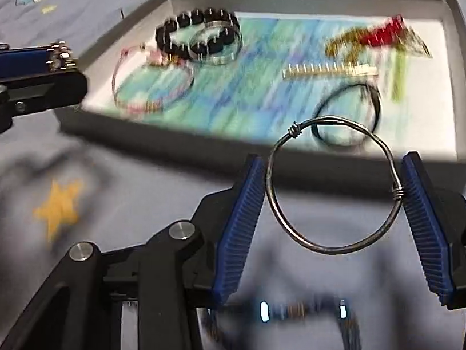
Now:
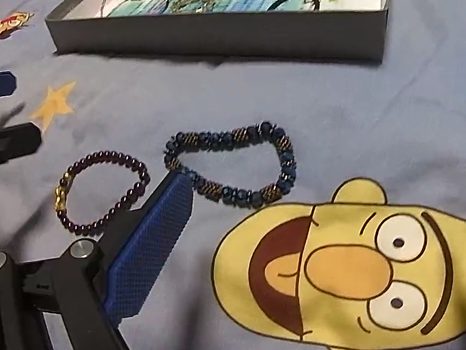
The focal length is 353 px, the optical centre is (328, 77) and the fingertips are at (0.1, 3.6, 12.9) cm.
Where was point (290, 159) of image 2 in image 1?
[355, 337]
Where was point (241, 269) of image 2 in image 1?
out of view
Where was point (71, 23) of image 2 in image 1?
[80, 113]
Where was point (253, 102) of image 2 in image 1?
[309, 262]
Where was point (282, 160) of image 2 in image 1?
[346, 339]
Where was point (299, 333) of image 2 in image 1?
out of view
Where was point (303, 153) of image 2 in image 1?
[371, 329]
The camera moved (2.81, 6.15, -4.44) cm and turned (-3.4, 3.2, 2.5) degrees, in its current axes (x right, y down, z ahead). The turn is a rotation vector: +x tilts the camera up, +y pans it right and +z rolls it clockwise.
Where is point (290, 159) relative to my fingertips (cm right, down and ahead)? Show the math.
Same point in image 1: (355, 337)
Lens distortion: too large to triangulate
Depth by eye ~ 16.9 cm
Right of the camera = (x - centre x) * depth / focal length = (290 - 328) * 16.9 / 353 = -1.8 cm
Down from the camera = (y - centre y) * depth / focal length = (159 - 77) * 16.9 / 353 = 3.9 cm
Offset = (right, down, depth) - fingertips = (-1.8, 3.9, 16.9) - (0.1, 3.6, 12.9) = (-1.9, 0.3, 4.0) cm
Between the fingers? no
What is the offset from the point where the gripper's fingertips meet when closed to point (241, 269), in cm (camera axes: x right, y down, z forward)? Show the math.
Same point in image 1: out of view, so can't triangulate
Depth by eye ~ 13.4 cm
Right of the camera ~ -3.8 cm
Down from the camera ~ 8.4 cm
Offset = (right, down, depth) - fingertips = (-3.8, 8.4, 13.4) - (0.1, 3.6, 12.9) = (-3.9, 4.8, 0.5) cm
Between the fingers? no
